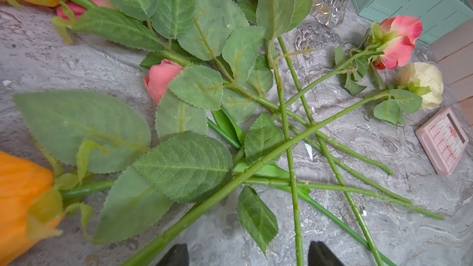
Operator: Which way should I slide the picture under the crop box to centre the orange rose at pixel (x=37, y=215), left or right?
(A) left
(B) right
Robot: B
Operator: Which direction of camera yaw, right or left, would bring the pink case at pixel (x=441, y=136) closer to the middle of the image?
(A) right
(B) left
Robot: A
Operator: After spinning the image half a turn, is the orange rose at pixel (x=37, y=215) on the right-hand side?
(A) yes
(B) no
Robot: A
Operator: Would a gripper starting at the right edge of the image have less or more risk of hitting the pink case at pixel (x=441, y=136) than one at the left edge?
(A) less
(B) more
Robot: B
